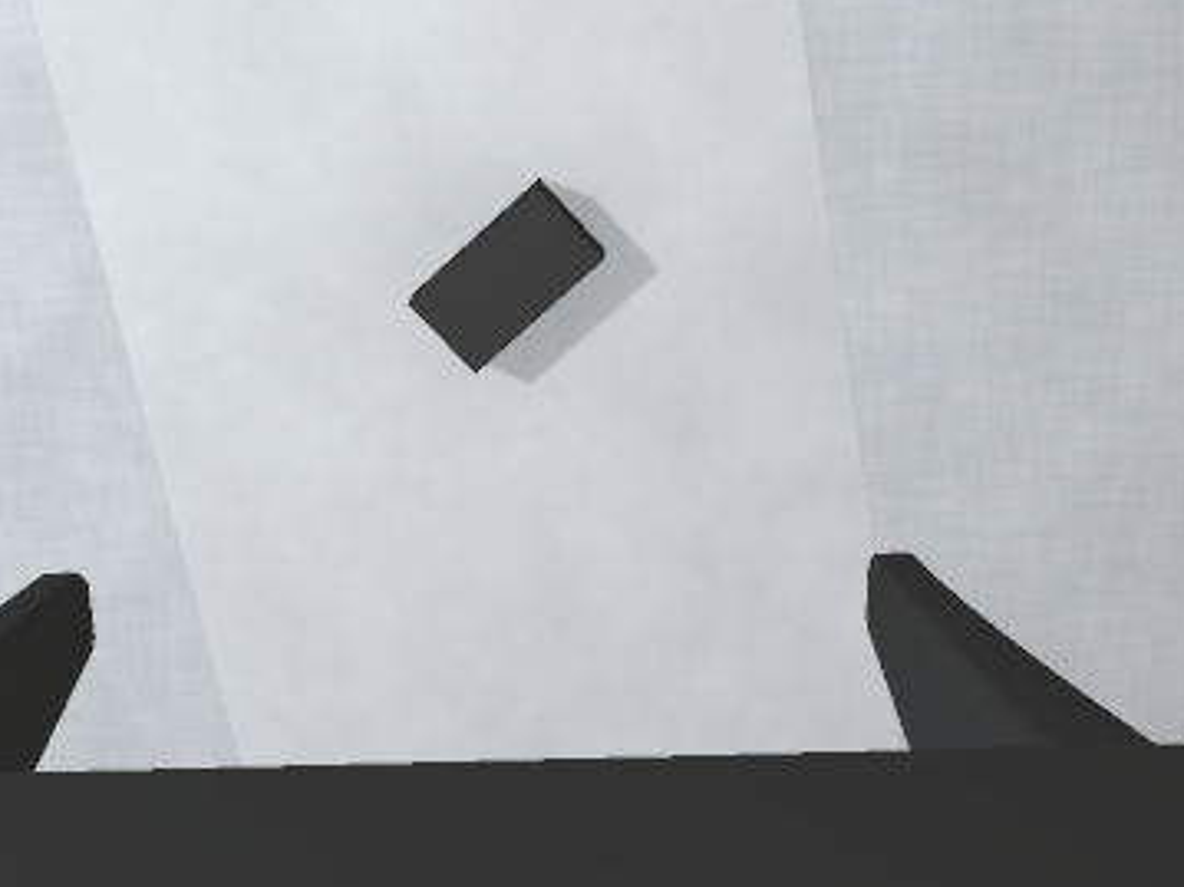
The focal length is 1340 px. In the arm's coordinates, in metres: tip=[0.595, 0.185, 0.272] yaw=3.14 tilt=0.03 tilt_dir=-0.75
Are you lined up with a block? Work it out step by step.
Block: pixel (506, 275)
Spot straight below the gripper: (536, 250)
Offset right in the picture ≈ -0.008 m
Offset up in the picture ≈ -0.007 m
Picture right, in the arm's axes = (cos(yaw), sin(yaw)) = (cos(3.14), sin(3.14)) = (-1.000, 0.002)
Picture up, in the arm's axes = (-sin(yaw), cos(yaw)) = (-0.002, -1.000)
Move = offset right × picture right + offset up × picture up = -0.008 × (-1.000, 0.002) + (-0.007) × (-0.002, -1.000) = (0.008, 0.007) m
Goal = tip + move = (0.595, 0.185) + (0.008, 0.007) = (0.603, 0.192) m
Distance to move = √(0.008² + 0.007²) = 0.011 m
Lined up (within 0.02 m)? 0.011 < 0.02, so yes
